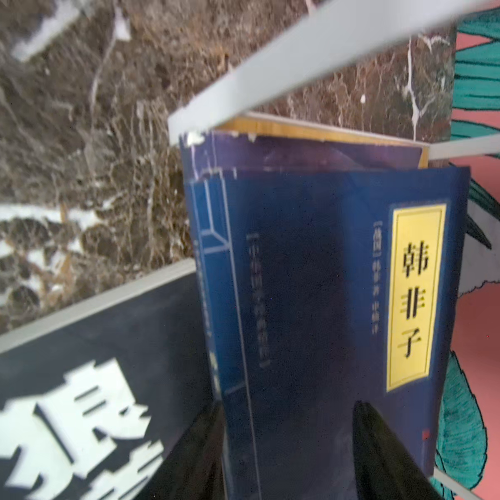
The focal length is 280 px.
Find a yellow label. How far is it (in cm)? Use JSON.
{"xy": [418, 223], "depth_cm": 13.6}
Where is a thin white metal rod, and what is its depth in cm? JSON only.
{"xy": [349, 28], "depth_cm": 5.0}
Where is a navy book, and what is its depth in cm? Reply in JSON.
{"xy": [329, 230], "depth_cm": 11.4}
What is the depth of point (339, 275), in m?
0.121
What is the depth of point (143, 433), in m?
0.133
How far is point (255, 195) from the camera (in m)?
0.097
